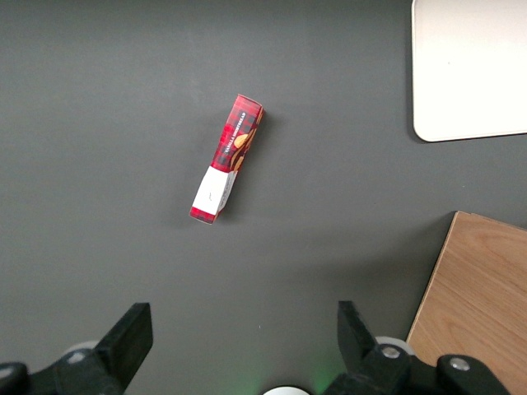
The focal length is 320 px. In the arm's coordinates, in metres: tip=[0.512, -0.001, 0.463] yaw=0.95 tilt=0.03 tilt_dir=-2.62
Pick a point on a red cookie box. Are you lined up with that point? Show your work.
Red cookie box: at (226, 159)
Going straight down, the gripper lands at: (265, 192)
Gap right in the picture ≈ -0.058 m
Gap up in the picture ≈ 0.068 m
Picture right, in the arm's axes = (cos(yaw), sin(yaw)) = (cos(0.95), sin(0.95)) = (0.582, 0.813)
Picture up, in the arm's axes = (-sin(yaw), cos(yaw)) = (-0.813, 0.582)
Move = gap right × picture right + gap up × picture up = -0.058 × (0.582, 0.813) + 0.068 × (-0.813, 0.582) = (-0.089, -0.008) m
Goal = tip + move = (0.512, -0.001) + (-0.089, -0.008) = (0.423, -0.009) m
Distance to move = √((-0.089)² + (-0.008)²) = 0.089 m
Lined up (within 0.02 m)? 0.089 ≥ 0.02, so no
